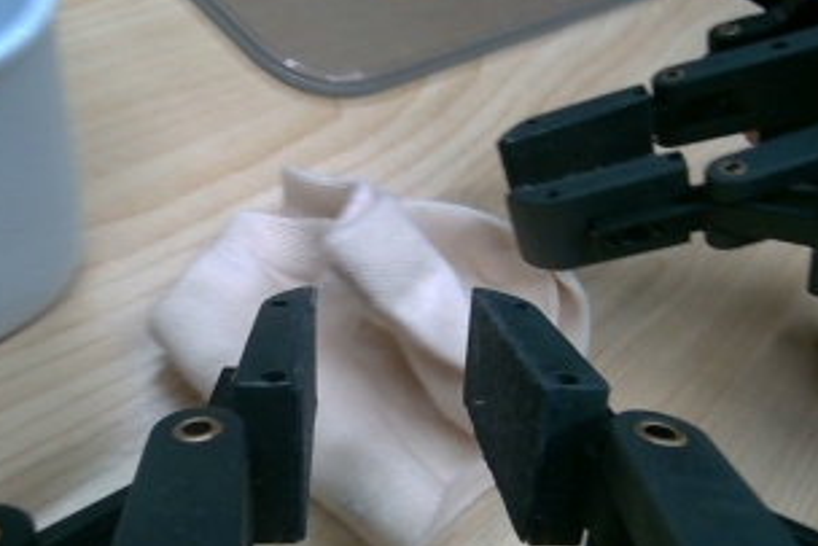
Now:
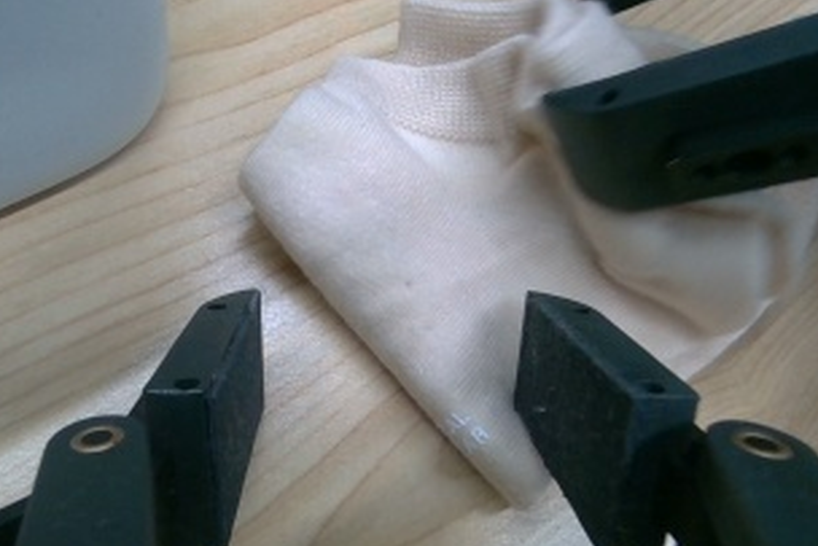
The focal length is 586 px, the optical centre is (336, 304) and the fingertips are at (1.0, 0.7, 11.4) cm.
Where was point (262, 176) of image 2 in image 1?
[168, 319]
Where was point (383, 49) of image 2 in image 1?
[269, 207]
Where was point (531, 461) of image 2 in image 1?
[403, 525]
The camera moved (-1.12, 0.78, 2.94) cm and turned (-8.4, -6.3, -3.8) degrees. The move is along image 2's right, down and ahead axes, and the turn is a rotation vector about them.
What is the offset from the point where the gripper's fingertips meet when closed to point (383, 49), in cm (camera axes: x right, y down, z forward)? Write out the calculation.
Match in image 1: (269, 207)
Lens distortion: small
Corrected for the turn = (269, 207) rotated by (8.4, 6.3, 3.8) degrees = (342, 114)
Parallax in y = 114 − 49 = 65 px
Pixels from centre = 114 − 304 = -190 px
Depth = (focal length × move down − pixels from centre × move ahead) ÷ parallax = (586 × 0.78 − (-190) × 2.94) ÷ 65 = (457.08 − (-558.6)) ÷ 65 = 1015.68 ÷ 65 = 15.6 cm
Right of the camera = (x − centre x) × depth ÷ focal length = (383 − 336) × 15.6 ÷ 586 = 1.3 cm
Down from the camera = (y − centre y) × depth ÷ focal length = (49 − 304) × 15.6 ÷ 586 = -6.8 cm
Offset = (right, down, depth) − fingertips = (1.3, -6.8, 15.6) − (1.0, 0.7, 11.4) = (0.3, -7.5, 4.2) cm
Between the fingers? no
